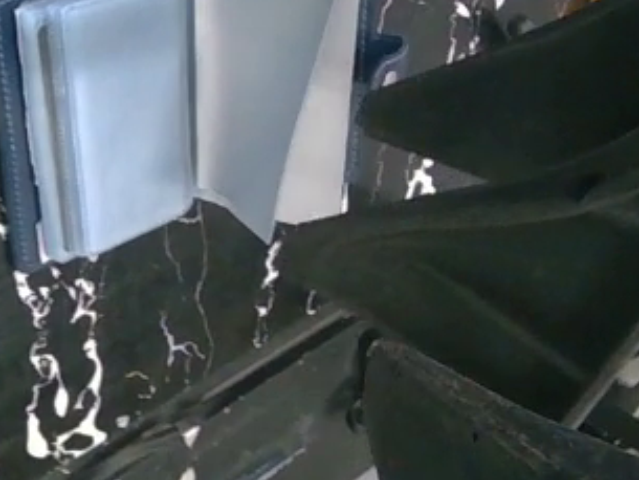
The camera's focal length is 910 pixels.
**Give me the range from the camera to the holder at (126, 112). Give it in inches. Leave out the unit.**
12.4

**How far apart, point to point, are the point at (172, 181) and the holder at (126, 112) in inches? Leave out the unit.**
1.6

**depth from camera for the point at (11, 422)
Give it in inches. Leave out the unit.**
13.7

